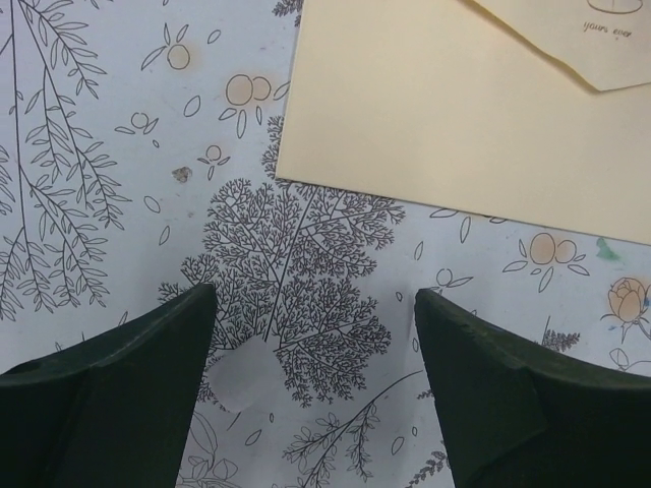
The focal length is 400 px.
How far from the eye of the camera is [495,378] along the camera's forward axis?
0.082 meters

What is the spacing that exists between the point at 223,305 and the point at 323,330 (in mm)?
40

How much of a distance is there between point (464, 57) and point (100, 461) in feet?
0.528

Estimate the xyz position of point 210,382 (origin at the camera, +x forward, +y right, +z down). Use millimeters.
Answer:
(156, -42, 53)

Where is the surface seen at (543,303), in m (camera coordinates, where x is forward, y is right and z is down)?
(0.161, 0.092, 0.023)

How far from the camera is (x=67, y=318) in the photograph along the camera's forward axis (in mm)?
149

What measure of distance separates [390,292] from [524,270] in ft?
0.181

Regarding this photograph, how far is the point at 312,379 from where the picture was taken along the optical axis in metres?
0.159

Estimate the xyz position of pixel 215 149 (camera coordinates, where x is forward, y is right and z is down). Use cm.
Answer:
(14.6, -3.7, -3.6)

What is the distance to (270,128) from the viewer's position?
146 millimetres

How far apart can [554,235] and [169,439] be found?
0.155m

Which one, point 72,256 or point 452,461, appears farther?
point 72,256

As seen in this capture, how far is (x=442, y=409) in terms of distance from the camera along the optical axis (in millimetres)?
116

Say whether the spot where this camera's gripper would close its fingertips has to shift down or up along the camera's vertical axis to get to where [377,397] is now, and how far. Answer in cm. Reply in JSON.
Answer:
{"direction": "down", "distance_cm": 4.3}

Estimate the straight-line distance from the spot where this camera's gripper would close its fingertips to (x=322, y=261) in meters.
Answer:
0.014

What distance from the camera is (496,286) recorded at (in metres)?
0.159

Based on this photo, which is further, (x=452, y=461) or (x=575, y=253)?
(x=575, y=253)

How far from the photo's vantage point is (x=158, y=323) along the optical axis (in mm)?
102

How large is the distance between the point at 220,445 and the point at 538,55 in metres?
0.194

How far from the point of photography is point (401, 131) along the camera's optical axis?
14.7 centimetres

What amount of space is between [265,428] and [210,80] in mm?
135

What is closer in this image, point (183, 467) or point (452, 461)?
point (452, 461)

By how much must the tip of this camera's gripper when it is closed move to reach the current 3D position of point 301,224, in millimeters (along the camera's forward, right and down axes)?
(2, -5, -27)

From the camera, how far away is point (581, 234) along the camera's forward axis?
15.9cm

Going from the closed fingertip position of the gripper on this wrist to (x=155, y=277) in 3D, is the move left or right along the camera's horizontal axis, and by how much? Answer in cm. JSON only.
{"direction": "left", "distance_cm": 6.0}
